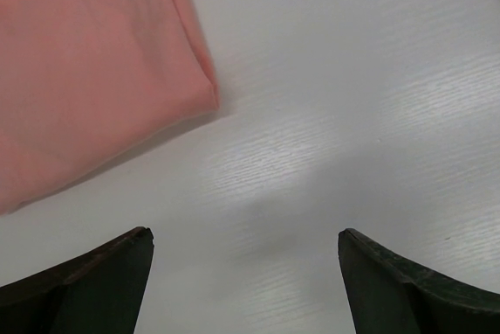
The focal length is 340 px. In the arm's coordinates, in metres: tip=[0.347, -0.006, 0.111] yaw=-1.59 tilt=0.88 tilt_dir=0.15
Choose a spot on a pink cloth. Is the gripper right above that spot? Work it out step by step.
Pink cloth: pixel (89, 65)
Where the gripper would land: (276, 213)
Offset right in the image ≈ -0.115 m
Offset up in the image ≈ 0.100 m
Image right, in the arm's axes = (cos(yaw), sin(yaw)) = (cos(-1.59), sin(-1.59)) = (-0.019, -1.000)
Image up, in the arm's axes = (-sin(yaw), cos(yaw)) = (1.000, -0.019)
Move = offset right × image right + offset up × image up = -0.115 × (-0.019, -1.000) + 0.100 × (1.000, -0.019) = (0.102, 0.113) m
New position = tip + move = (0.347, -0.006) + (0.102, 0.113) = (0.449, 0.107) m
Length of the move = √(0.102² + 0.113²) = 0.152 m
Lined up (within 0.02 m)? 0.152 ≥ 0.02, so no
